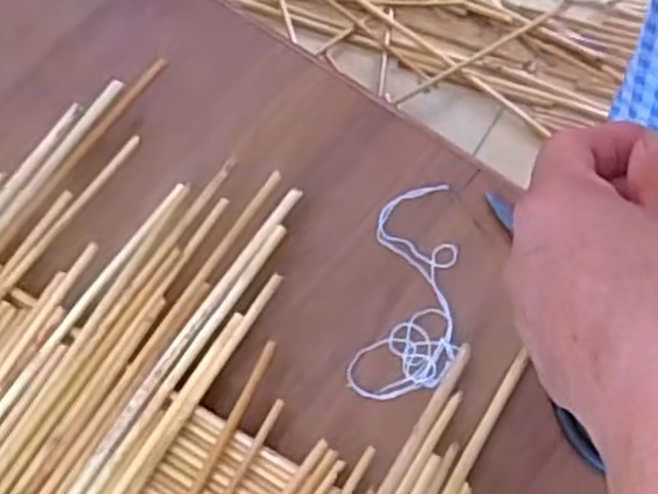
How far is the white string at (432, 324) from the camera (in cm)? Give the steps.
Edge pixels: (437, 182), (394, 401)
Actual span ~ 13.0 cm
Span in the image = sqrt((437 - 394)**2 + (401 - 182)**2) = 223 px
Focal length ~ 810 px
Depth = focal length * actual span / span in the image = 810 * 13.0 / 223 = 47.2 cm
